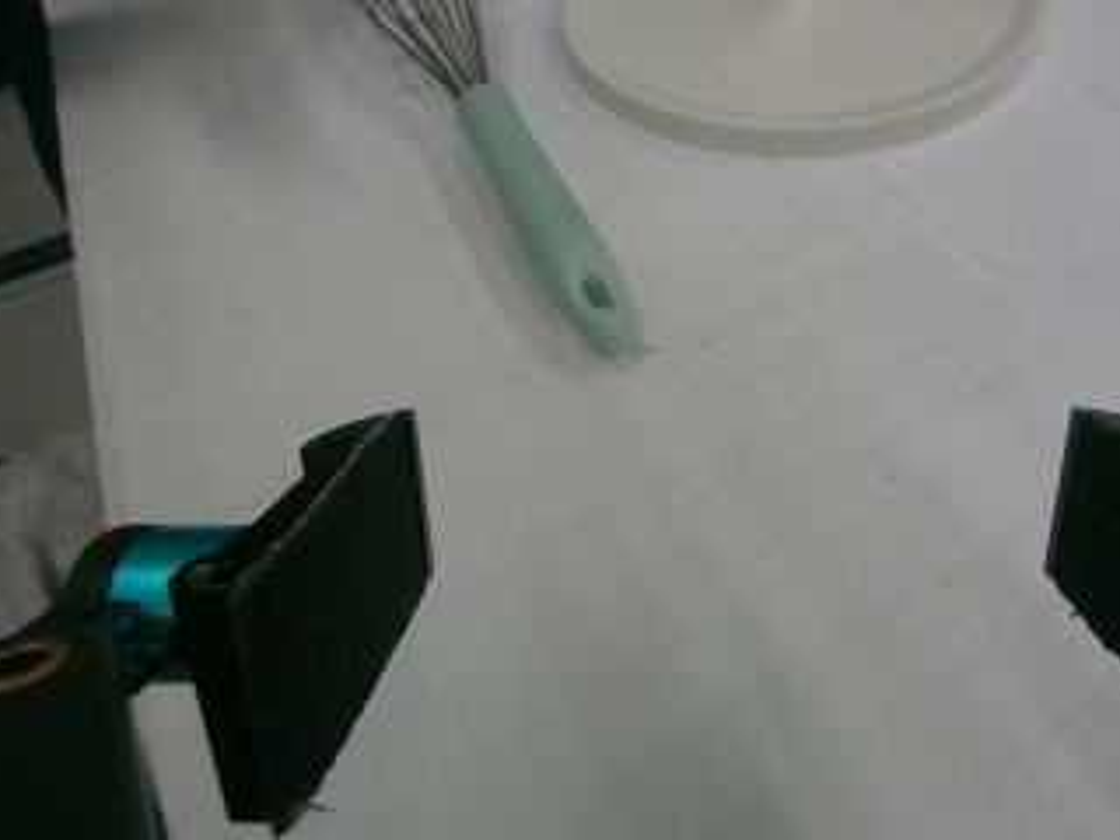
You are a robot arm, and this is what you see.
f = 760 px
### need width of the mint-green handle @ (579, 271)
It's about 0.9in across.

